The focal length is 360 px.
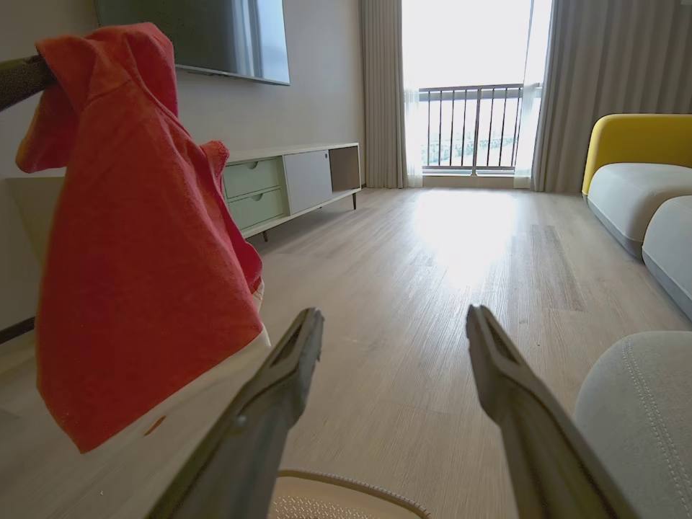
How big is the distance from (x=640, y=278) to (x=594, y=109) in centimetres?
229.2

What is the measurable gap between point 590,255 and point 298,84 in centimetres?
216.7

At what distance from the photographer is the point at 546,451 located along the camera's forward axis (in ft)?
0.194

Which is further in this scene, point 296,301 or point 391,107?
point 391,107

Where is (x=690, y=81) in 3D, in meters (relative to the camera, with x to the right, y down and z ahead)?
(2.776, -1.450, 2.509)

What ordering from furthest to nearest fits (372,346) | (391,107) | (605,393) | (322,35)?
(391,107)
(322,35)
(372,346)
(605,393)

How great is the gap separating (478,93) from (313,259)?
2589 millimetres

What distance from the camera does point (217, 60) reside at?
1.810 meters

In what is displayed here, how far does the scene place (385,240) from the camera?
6.722 ft

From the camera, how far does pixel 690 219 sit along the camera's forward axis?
3.353 ft

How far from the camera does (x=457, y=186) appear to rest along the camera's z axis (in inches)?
140.35

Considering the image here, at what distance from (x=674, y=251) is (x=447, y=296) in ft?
2.574

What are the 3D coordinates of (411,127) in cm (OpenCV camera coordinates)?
(65.5, -130.1, 350.8)

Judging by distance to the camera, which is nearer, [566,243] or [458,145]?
[566,243]

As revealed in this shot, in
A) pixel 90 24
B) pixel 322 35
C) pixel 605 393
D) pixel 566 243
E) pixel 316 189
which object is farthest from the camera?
pixel 322 35

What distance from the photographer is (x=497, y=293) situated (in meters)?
1.311

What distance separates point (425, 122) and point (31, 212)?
3.187m

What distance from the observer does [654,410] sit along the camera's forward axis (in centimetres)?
31.9

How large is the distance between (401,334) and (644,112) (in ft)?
10.502

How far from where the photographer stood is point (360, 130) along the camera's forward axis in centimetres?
358.7

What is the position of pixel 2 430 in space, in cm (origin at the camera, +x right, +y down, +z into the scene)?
(-80.7, 40.3, 90.2)

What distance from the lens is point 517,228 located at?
208.2 cm

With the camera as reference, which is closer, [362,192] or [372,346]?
[372,346]
